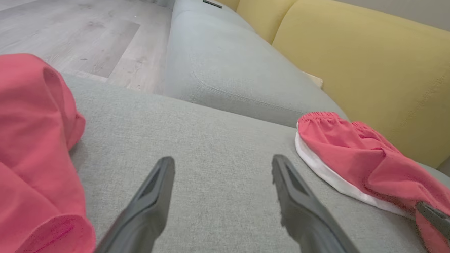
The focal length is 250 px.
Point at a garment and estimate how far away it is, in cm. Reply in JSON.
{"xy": [348, 154], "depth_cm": 31.2}
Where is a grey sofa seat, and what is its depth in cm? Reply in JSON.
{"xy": [229, 74], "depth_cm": 67.0}
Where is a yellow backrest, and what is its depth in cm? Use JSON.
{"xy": [414, 79], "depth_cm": 68.3}
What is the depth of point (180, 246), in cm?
18.8
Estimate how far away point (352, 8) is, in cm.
106.3
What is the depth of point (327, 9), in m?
1.176
